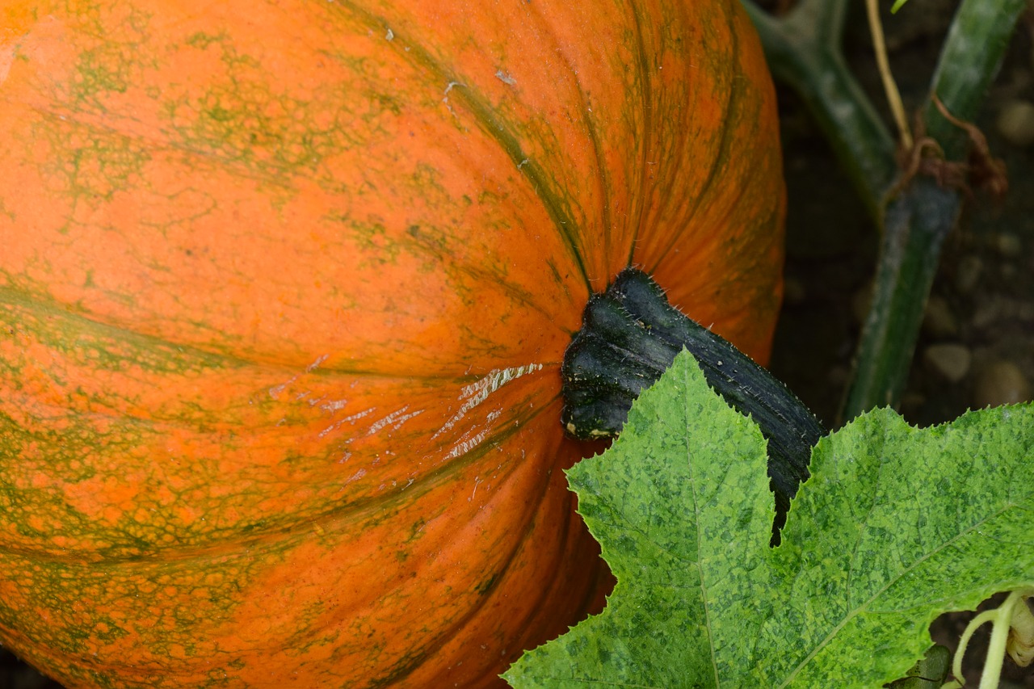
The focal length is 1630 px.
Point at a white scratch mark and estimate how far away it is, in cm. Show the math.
Position in the image: (485, 390)
Edges: (431, 435), (541, 364)
Span in the image = sqrt((541 - 431)**2 + (435 - 364)**2) = 131 px
Real span ~ 4.3 cm
Distance = focal length * real span / span in the image = 1630 * 4.3 / 131 = 53.5 cm
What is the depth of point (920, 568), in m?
0.504
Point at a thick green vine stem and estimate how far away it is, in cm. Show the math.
Position in the image: (649, 349)
Edges: (579, 330), (817, 439)
Span in the image = sqrt((817 - 579)**2 + (439 - 330)**2) = 262 px
Real span ~ 9.0 cm
Distance = focal length * real span / span in the image = 1630 * 9.0 / 262 = 56.0 cm
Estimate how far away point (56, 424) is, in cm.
51.0
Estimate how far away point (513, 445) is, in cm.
55.1
